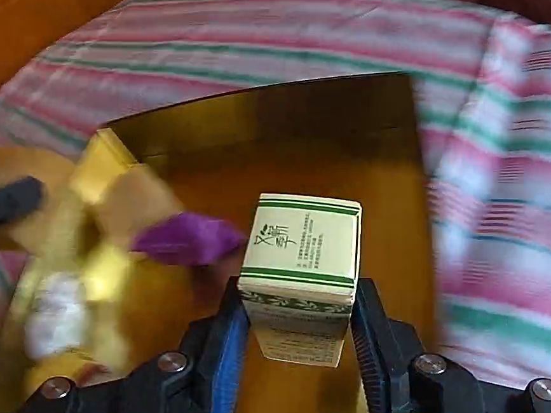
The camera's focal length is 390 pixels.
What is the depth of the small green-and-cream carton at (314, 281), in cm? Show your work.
Real size ≈ 3.0 cm
Edges: (240, 273), (357, 286)
Size in the image = √((357 − 240)² + (286 − 273)²) = 118 px
Depth = focal length × real size / size in the image = 390 × 3.0 / 118 = 9.9 cm
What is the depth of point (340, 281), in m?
0.097
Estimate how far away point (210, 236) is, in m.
0.225
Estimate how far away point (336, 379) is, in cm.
19.1
